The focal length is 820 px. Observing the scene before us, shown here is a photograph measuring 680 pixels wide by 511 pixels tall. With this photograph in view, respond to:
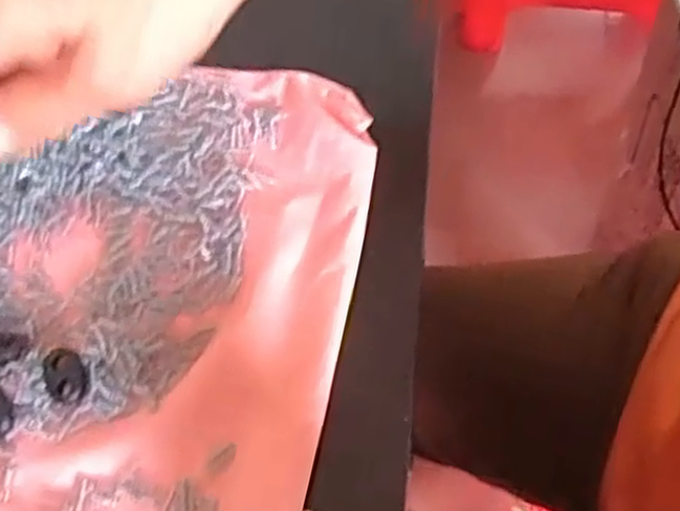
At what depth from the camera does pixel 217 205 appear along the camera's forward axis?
34.6cm

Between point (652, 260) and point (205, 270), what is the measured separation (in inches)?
11.06

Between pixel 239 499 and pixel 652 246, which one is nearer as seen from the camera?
pixel 239 499

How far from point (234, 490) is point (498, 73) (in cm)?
80.3

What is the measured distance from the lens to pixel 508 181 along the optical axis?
3.409ft

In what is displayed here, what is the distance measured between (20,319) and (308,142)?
0.450 feet

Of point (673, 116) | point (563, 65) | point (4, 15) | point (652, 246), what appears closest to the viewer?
point (4, 15)

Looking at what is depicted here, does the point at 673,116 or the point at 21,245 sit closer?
the point at 21,245

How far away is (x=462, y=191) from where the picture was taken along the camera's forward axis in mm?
1039

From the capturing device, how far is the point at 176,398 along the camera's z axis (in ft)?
1.023

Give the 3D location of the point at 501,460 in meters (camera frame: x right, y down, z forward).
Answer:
(0.107, 0.135, 0.535)

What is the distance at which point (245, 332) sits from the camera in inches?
12.55

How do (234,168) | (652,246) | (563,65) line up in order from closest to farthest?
(234,168)
(652,246)
(563,65)

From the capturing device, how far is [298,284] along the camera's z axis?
1.063 feet

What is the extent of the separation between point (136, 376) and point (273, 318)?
5.7cm

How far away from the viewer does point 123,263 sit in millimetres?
342

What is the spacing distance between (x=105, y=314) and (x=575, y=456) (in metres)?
0.322

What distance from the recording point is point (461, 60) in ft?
3.255

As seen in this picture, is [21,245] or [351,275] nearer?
[351,275]

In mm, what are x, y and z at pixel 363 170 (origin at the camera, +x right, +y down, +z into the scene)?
(10, -34, 331)

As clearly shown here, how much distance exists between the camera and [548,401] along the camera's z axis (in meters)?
0.518

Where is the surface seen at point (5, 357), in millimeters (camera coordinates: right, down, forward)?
(-130, 40, 325)

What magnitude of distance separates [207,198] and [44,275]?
7.5 centimetres
